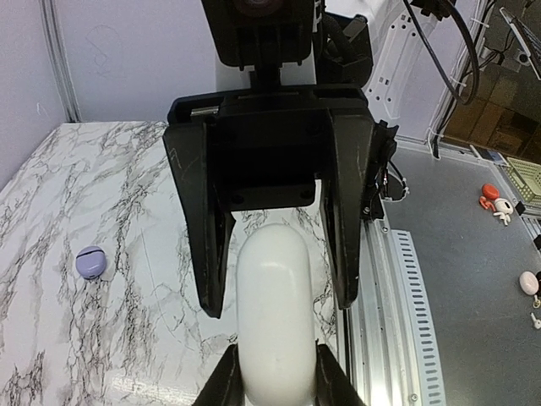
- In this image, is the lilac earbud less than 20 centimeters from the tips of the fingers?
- No
